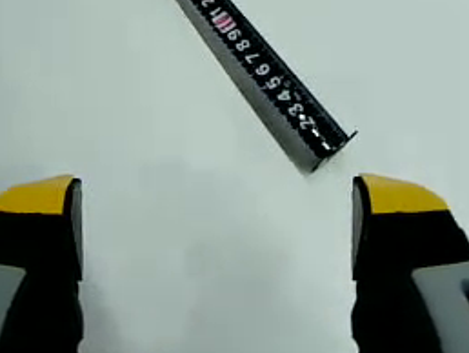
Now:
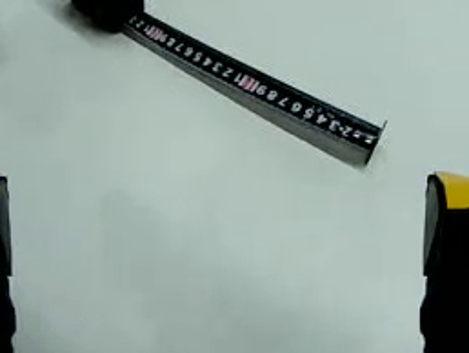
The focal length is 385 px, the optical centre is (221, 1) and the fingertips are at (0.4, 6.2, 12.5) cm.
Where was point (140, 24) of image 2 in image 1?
out of view
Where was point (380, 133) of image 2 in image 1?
[344, 143]
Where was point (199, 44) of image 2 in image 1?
out of view
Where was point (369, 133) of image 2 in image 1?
[331, 138]
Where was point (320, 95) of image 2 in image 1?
[296, 68]
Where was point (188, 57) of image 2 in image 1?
out of view
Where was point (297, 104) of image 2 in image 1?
[265, 66]
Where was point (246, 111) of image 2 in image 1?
[211, 55]
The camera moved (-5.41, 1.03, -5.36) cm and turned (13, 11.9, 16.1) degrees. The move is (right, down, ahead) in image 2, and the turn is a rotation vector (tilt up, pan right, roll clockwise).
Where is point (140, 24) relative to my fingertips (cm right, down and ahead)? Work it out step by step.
Same point in image 1: out of view, so can't triangulate
Estimated depth ≈ 33.7 cm
Right of the camera = (x − centre x) × depth ÷ focal length = (140 − 221) × 33.7 ÷ 385 = -7.1 cm
Down from the camera = (y − centre y) × depth ÷ focal length = (24 − 1) × 33.7 ÷ 385 = 2.0 cm
Offset = (right, down, depth) − fingertips = (-7.1, 2.0, 33.7) − (0.4, 6.2, 12.5) = (-7.5, -4.2, 21.2) cm
Is that point where the fingertips would close? no
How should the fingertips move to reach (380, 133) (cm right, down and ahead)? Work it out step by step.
Same point in image 1: (344, 143)
Lens distortion: too large to triangulate
Estimated depth ≈ 22.9 cm
Right of the camera ≈ 10.5 cm
Down from the camera ≈ 8.8 cm
Offset = (right, down, depth) − fingertips = (10.5, 8.8, 22.9) − (0.4, 6.2, 12.5) = (10.1, 2.6, 10.4) cm
Is that point where the fingertips would close? no
